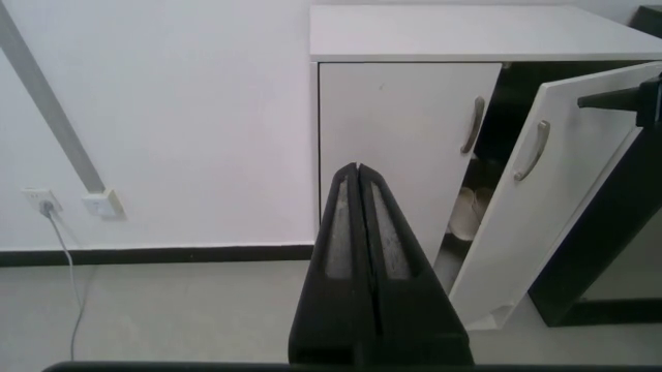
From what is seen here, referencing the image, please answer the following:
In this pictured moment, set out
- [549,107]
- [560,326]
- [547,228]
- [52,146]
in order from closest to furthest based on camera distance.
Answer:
[549,107] < [547,228] < [52,146] < [560,326]

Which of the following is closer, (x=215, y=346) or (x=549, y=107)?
(x=549, y=107)

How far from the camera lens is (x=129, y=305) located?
93.5 cm

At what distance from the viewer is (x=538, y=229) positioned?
0.60 meters

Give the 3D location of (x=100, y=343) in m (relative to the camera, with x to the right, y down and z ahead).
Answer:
(-0.583, 0.393, 0.862)

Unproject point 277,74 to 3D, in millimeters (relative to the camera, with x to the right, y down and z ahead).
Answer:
(-105, -227, 679)

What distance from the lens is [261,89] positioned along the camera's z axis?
0.70 metres

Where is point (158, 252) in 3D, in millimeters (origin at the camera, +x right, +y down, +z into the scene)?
(-501, 185, 994)

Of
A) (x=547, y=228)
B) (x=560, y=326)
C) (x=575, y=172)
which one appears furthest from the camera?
(x=560, y=326)

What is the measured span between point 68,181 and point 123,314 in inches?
14.86

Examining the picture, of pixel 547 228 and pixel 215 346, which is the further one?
pixel 215 346

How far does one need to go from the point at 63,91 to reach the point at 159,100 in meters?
0.18

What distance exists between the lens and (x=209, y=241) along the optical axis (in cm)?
98.7

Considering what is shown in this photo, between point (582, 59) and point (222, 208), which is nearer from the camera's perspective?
point (582, 59)

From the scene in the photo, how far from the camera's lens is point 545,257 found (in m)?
0.70

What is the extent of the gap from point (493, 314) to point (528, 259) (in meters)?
0.30

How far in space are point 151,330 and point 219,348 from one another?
0.637ft

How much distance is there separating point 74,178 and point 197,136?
33.4cm

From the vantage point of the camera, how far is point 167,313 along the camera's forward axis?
0.92 m

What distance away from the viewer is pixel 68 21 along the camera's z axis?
23.49 inches

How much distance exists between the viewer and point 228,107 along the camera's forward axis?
719mm

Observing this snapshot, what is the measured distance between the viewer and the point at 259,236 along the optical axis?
984 mm

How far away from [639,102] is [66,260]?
4.328 ft
